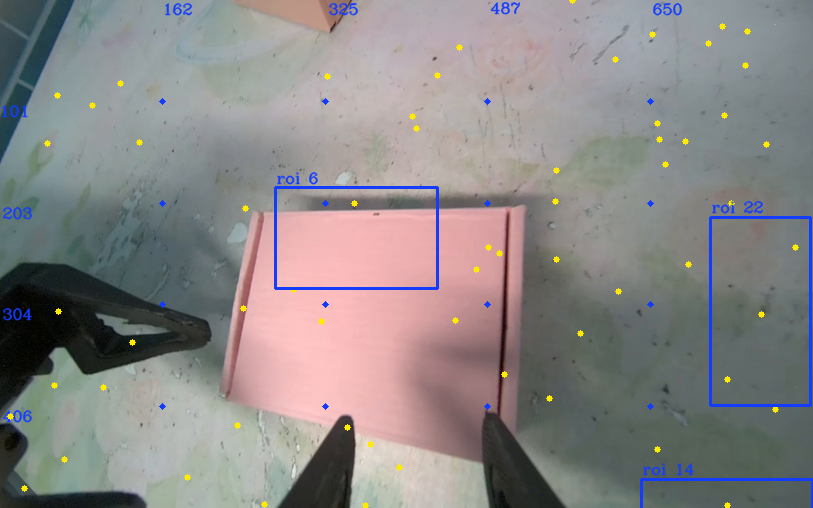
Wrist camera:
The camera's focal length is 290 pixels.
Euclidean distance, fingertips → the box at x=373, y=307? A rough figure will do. About 0.06m
